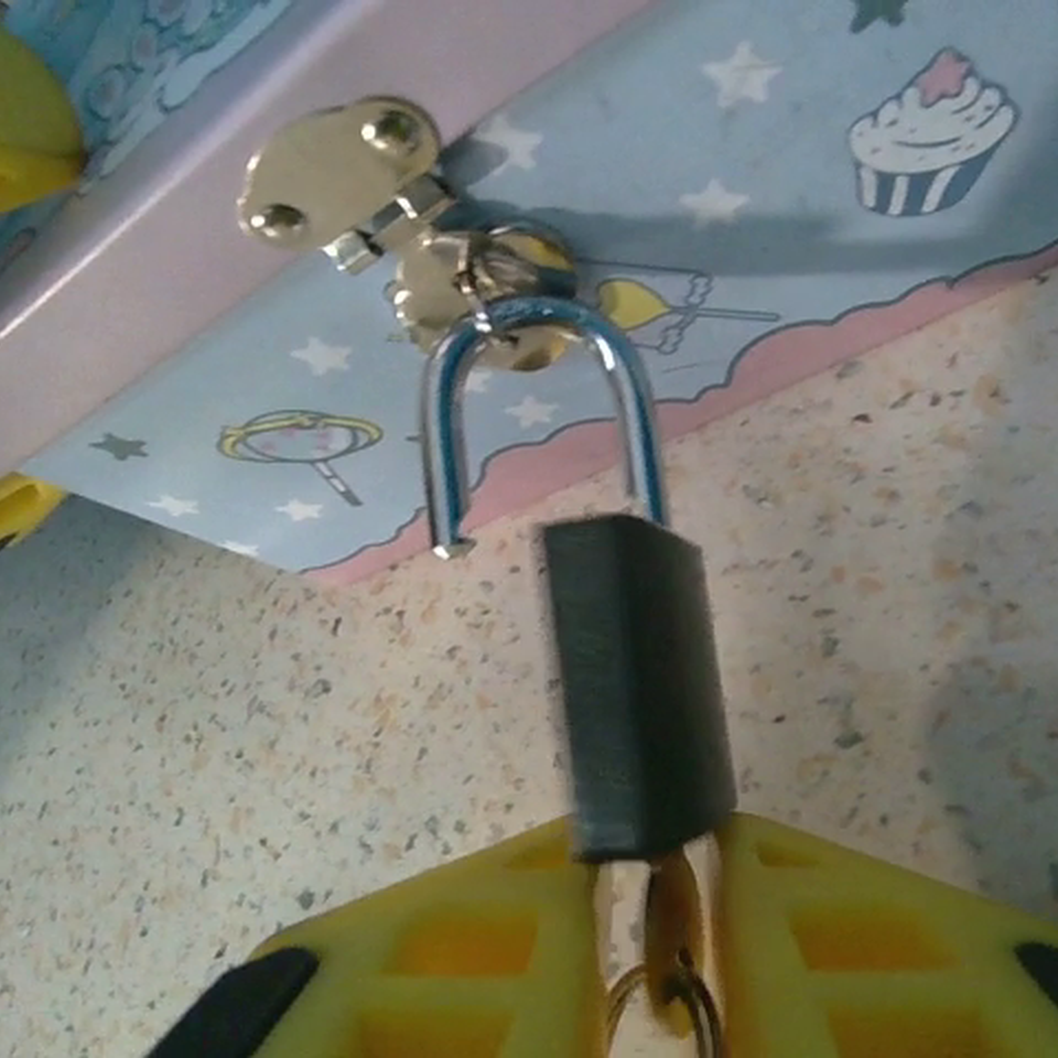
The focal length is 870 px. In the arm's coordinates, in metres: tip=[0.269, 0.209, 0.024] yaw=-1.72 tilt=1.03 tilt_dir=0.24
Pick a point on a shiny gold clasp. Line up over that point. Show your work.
Shiny gold clasp: pixel (347, 173)
Spot straight below the gripper: (662, 858)
Offset right in the picture ≈ -0.005 m
Offset up in the picture ≈ 0.059 m
Picture right, in the arm's axes = (cos(yaw), sin(yaw)) = (cos(-1.72), sin(-1.72)) = (-0.149, -0.989)
Picture up, in the arm's axes = (-sin(yaw), cos(yaw)) = (0.989, -0.149)
Move = offset right × picture right + offset up × picture up = -0.005 × (-0.149, -0.989) + 0.059 × (0.989, -0.149) = (0.059, -0.004) m
Goal = tip + move = (0.269, 0.209) + (0.059, -0.004) = (0.328, 0.205) m
Distance to move = √(0.059² + (-0.004)²) = 0.059 m
Lined up before moving (within 0.02 m)? 0.059 ≥ 0.02, so no
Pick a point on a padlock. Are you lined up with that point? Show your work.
Padlock: pixel (635, 684)
Spot straight below the gripper: (662, 858)
Offset right in the picture ≈ 0.014 m (as if seen from straight overhead; perspective puts the point's pixel left of the landing spot)
Offset up in the picture ≈ 0.010 m
Picture right, in the arm's axes = (cos(yaw), sin(yaw)) = (cos(-1.72), sin(-1.72)) = (-0.149, -0.989)
Picture up, in the arm's axes = (-sin(yaw), cos(yaw)) = (0.989, -0.149)
Move = offset right × picture right + offset up × picture up = 0.014 × (-0.149, -0.989) + 0.010 × (0.989, -0.149) = (0.008, -0.015) m
Goal = tip + move = (0.269, 0.209) + (0.008, -0.015) = (0.277, 0.194) m
Distance to move = √(0.008² + (-0.015)²) = 0.017 m
Lined up (within 0.02 m)? 0.017 < 0.02, so yes
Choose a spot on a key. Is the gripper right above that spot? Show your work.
Key: pixel (655, 937)
Spot straight below the gripper: (662, 858)
Offset right in the picture ≈ -0.002 m
Offset up in the picture ≈ -0.008 m
Picture right, in the arm's axes = (cos(yaw), sin(yaw)) = (cos(-1.72), sin(-1.72)) = (-0.149, -0.989)
Picture up, in the arm's axes = (-sin(yaw), cos(yaw)) = (0.989, -0.149)
Move = offset right × picture right + offset up × picture up = -0.002 × (-0.149, -0.989) + (-0.008) × (0.989, -0.149) = (-0.008, 0.003) m
Goal = tip + move = (0.269, 0.209) + (-0.008, 0.003) = (0.261, 0.212) m
Distance to move = √((-0.008)² + 0.003²) = 0.009 m
Lined up (within 0.02 m)? 0.009 < 0.02, so yes
